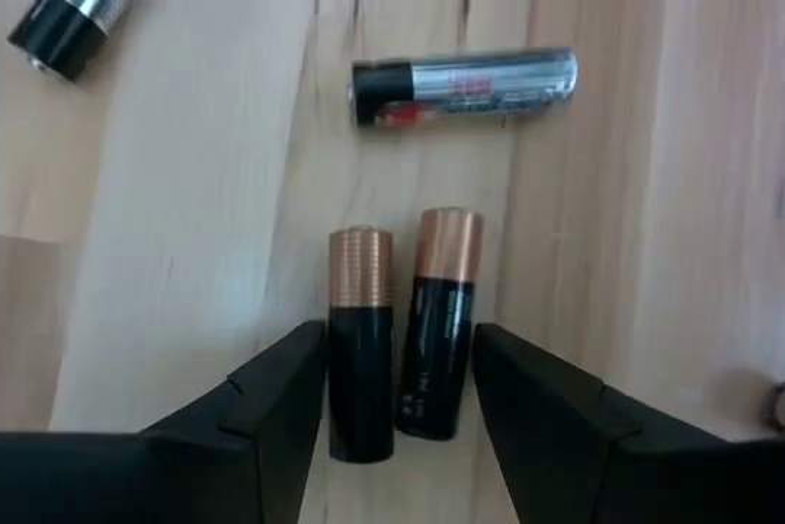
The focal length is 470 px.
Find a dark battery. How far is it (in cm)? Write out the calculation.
Position in the image: (404, 92)
Edges: (349, 96), (575, 80)
Span in pixels = √((575 - 349)² + (96 - 80)²) = 227 px
True span ≈ 5.1 cm
Depth = focal length × true span / span in pixels = 470 × 5.1 / 227 = 10.6 cm
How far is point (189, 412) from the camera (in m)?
0.066
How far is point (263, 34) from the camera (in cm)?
11.1
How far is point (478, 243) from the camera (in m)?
0.102
